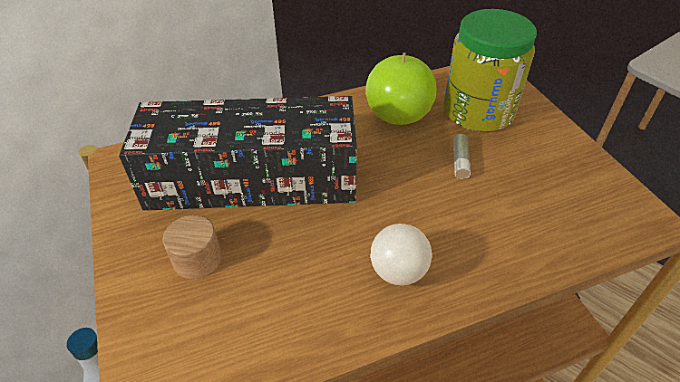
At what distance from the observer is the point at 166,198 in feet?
1.45

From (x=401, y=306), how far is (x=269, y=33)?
962 mm

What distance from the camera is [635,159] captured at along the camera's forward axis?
2013mm

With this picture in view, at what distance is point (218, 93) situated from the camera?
1.16 meters

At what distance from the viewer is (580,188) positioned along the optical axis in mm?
468

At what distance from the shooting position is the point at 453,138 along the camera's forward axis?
51.8cm

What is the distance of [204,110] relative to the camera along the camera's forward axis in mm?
441

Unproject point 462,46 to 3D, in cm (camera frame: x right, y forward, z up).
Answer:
(11.6, 47.5, 13.7)

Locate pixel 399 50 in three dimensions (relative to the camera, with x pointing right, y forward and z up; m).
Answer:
(0.304, 2.578, 0.724)

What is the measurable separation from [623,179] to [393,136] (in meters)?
0.22

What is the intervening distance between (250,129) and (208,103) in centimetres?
5.6

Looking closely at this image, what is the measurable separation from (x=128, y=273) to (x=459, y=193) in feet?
0.96

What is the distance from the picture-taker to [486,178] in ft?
1.57

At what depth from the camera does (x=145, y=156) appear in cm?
40.5

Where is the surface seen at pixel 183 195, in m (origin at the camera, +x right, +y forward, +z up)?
(-0.136, 0.441, -0.004)

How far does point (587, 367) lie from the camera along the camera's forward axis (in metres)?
0.62
